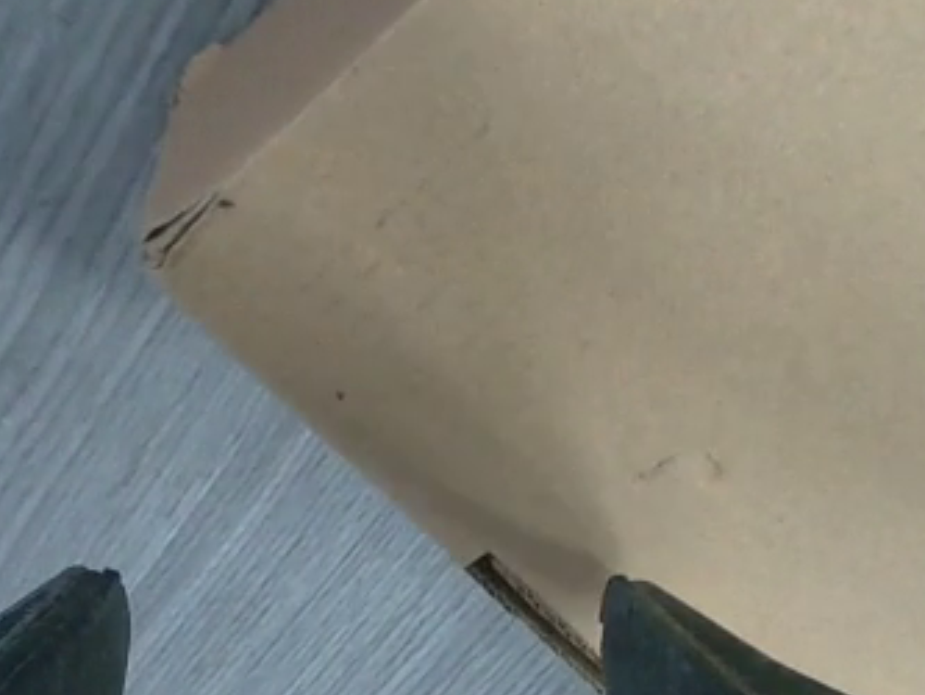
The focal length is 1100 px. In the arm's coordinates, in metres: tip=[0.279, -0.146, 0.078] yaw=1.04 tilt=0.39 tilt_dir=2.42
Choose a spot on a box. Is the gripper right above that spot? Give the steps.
Box: at (737, 193)
Spot straight below the gripper: (338, 395)
Error right in the picture ≈ 0.043 m
Error up in the picture ≈ 0.055 m
Picture right, in the arm's axes = (cos(yaw), sin(yaw)) = (cos(1.04), sin(1.04)) = (0.506, 0.862)
Picture up, in the arm's axes = (-sin(yaw), cos(yaw)) = (-0.862, 0.506)
Move = error right × picture right + error up × picture up = 0.043 × (0.506, 0.862) + 0.055 × (-0.862, 0.506) = (-0.026, 0.065) m
New position = tip + move = (0.279, -0.146) + (-0.026, 0.065) = (0.253, -0.081) m
Length of the move = √((-0.026)² + 0.065²) = 0.070 m
Lined up (within 0.02 m)? 0.070 ≥ 0.02, so no
